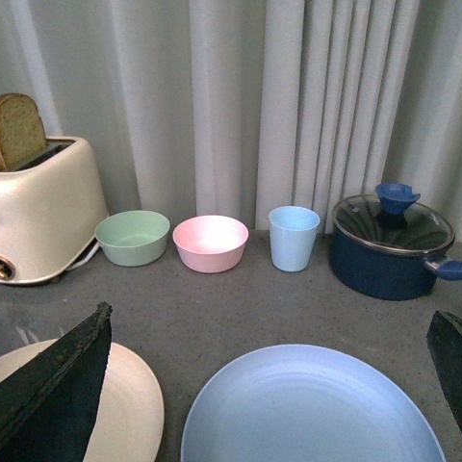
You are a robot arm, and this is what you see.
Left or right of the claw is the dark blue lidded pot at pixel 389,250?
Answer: right
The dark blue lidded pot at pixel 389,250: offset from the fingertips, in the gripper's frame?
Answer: 7.3 in right, 7.5 in down and 13.2 in forward
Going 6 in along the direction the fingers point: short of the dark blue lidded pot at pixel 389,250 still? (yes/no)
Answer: Yes
